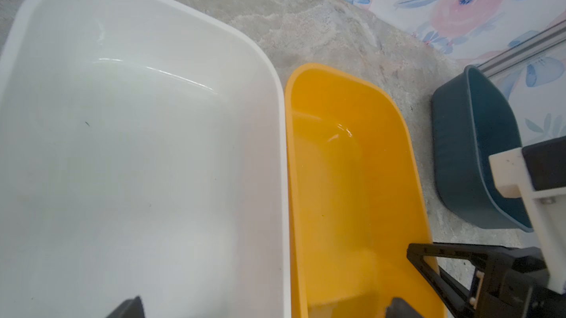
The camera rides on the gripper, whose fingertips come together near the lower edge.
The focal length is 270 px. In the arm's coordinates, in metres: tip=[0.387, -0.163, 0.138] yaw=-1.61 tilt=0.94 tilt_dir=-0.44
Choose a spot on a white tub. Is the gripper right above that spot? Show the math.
White tub: pixel (118, 194)
Where the gripper would land: (181, 293)
Error right in the picture: about -0.051 m
Error up in the picture: about 0.062 m
Picture right, in the arm's axes = (cos(yaw), sin(yaw)) = (cos(-1.61), sin(-1.61)) = (-0.039, -0.999)
Picture up, in the arm's axes = (-sin(yaw), cos(yaw)) = (0.999, -0.039)
Move = error right * picture right + error up * picture up = -0.051 * (-0.039, -0.999) + 0.062 * (0.999, -0.039) = (0.064, 0.049) m
Target = tip + move = (0.387, -0.163) + (0.064, 0.049) = (0.451, -0.114) m
Length of the move = sqrt(0.064^2 + 0.049^2) = 0.081 m
Lined up (within 0.02 m)? 0.081 >= 0.02, so no
